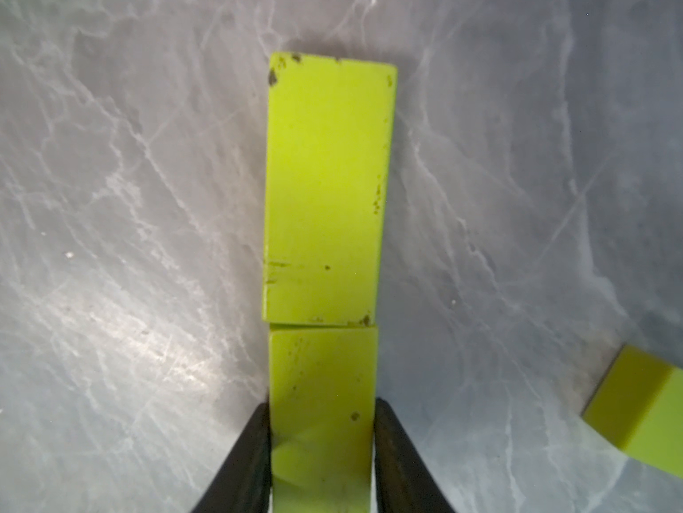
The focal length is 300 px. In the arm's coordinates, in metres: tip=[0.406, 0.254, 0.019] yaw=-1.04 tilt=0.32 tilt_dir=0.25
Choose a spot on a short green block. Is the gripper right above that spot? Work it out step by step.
Short green block: pixel (323, 365)
Where the gripper would land: (326, 418)
Offset right in the picture ~ -0.002 m
Offset up in the picture ~ 0.023 m
Picture right, in the arm's axes = (cos(yaw), sin(yaw)) = (cos(-1.04), sin(-1.04)) = (0.506, -0.862)
Picture up, in the arm's axes = (-sin(yaw), cos(yaw)) = (0.862, 0.506)
Move = offset right * picture right + offset up * picture up = -0.002 * (0.506, -0.862) + 0.023 * (0.862, 0.506) = (0.019, 0.013) m
Target = tip + move = (0.406, 0.254) + (0.019, 0.013) = (0.425, 0.267) m
Length of the move = sqrt(0.019**2 + 0.013**2) = 0.023 m
Lined up (within 0.02 m)? 0.023 >= 0.02, so no
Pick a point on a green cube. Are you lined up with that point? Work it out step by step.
Green cube: pixel (663, 412)
Where the gripper would land: (326, 418)
Offset right in the picture ~ 0.105 m
Offset up in the picture ~ 0.003 m
Picture right, in the arm's axes = (cos(yaw), sin(yaw)) = (cos(-1.04), sin(-1.04)) = (0.506, -0.862)
Picture up, in the arm's axes = (-sin(yaw), cos(yaw)) = (0.862, 0.506)
Move = offset right * picture right + offset up * picture up = 0.105 * (0.506, -0.862) + 0.003 * (0.862, 0.506) = (0.056, -0.089) m
Target = tip + move = (0.406, 0.254) + (0.056, -0.089) = (0.462, 0.165) m
Length of the move = sqrt(0.056**2 + (-0.089)**2) = 0.105 m
Lined up (within 0.02 m)? 0.105 >= 0.02, so no
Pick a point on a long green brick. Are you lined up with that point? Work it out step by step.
Long green brick: pixel (325, 185)
Where the gripper would land: (326, 418)
Offset right in the picture ~ -0.001 m
Offset up in the picture ~ 0.067 m
Picture right, in the arm's axes = (cos(yaw), sin(yaw)) = (cos(-1.04), sin(-1.04)) = (0.506, -0.862)
Picture up, in the arm's axes = (-sin(yaw), cos(yaw)) = (0.862, 0.506)
Move = offset right * picture right + offset up * picture up = -0.001 * (0.506, -0.862) + 0.067 * (0.862, 0.506) = (0.057, 0.035) m
Target = tip + move = (0.406, 0.254) + (0.057, 0.035) = (0.463, 0.289) m
Length of the move = sqrt(0.057**2 + 0.035**2) = 0.067 m
Lined up (within 0.02 m)? 0.067 >= 0.02, so no
